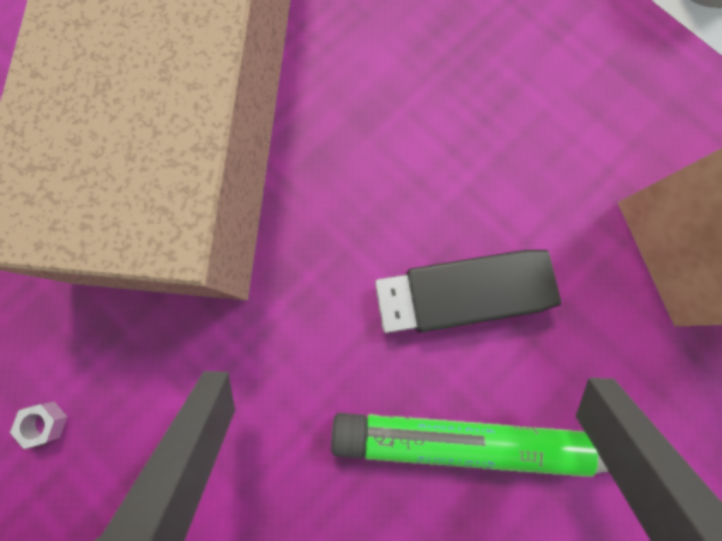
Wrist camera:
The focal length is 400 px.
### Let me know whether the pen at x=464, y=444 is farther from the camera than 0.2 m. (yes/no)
No.

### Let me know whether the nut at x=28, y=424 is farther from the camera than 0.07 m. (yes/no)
Yes.

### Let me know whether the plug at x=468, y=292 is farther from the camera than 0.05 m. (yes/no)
Yes.

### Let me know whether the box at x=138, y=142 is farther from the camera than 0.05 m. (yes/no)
Yes.

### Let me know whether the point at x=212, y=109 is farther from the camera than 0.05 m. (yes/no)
Yes.

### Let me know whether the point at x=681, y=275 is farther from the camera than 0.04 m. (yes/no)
Yes.

